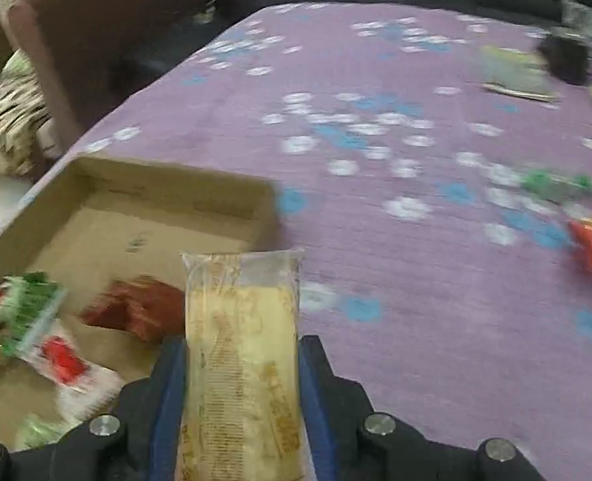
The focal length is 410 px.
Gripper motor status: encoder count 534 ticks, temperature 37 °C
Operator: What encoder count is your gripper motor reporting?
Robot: 534 ticks
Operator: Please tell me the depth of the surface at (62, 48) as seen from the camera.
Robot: Close to 102.9 centimetres.
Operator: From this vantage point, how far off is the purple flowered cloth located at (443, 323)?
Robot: The depth is 21.4 centimetres.
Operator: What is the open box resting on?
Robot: It is resting on a cloth-covered surface.
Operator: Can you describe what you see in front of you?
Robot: My gripper is holding a clear-wrapped, pale yellow item over a purple cloth with white and blue flowers. To the left is an open cardboard box with a few small wrapped items inside. More small items, including something green and something red, sit on the cloth to the right and at the back.
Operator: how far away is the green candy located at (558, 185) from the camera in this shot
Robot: Looks like 25.0 centimetres.
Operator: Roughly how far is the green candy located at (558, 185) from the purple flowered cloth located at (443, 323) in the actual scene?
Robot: approx 14.4 centimetres
